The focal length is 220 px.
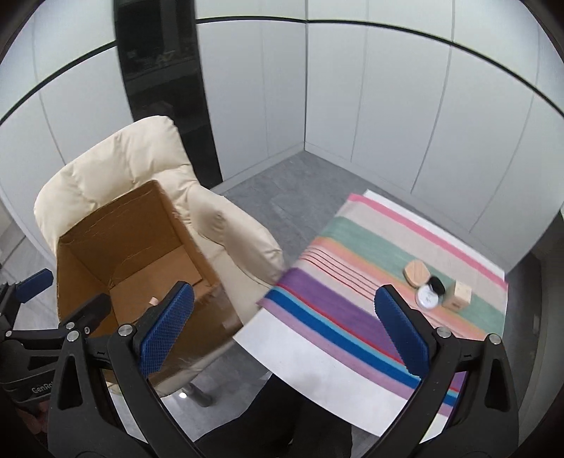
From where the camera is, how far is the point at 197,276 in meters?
0.48

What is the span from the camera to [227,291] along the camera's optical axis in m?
0.47

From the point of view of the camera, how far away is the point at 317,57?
109.9 cm

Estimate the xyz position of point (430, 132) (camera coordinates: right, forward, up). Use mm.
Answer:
(786, 893, 478)

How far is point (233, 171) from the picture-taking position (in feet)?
4.33

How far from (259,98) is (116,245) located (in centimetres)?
110.3

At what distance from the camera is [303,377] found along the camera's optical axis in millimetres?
301

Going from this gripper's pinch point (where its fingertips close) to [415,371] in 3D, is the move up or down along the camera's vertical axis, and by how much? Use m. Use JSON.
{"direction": "down", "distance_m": 0.022}

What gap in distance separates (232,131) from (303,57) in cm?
71.5

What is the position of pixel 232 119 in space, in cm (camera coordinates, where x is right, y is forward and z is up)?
(-28.4, 109.7, 57.7)

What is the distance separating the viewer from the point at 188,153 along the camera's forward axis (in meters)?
1.03

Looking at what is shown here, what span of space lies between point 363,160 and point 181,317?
4.785ft

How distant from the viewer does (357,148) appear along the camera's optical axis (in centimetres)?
132.6

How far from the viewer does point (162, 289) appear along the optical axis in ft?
1.47

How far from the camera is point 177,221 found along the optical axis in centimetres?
33.9

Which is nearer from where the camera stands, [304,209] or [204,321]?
[204,321]

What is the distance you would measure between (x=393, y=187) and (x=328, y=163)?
51.6 cm

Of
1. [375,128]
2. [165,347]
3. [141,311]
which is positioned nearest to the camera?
[165,347]

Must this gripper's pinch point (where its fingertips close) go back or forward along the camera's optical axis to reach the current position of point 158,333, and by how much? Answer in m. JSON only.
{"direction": "back", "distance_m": 0.061}

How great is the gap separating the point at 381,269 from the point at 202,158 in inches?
41.22

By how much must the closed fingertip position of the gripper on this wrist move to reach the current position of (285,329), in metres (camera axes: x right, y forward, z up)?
(0.004, 0.235, -0.160)

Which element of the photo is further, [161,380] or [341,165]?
[341,165]

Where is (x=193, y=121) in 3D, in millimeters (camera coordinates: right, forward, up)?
(-448, 938, 508)

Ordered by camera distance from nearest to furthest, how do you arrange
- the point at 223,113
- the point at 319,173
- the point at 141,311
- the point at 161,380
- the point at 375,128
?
the point at 161,380, the point at 141,311, the point at 223,113, the point at 375,128, the point at 319,173

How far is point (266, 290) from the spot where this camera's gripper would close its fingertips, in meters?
0.36

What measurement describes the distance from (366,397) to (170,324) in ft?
1.21
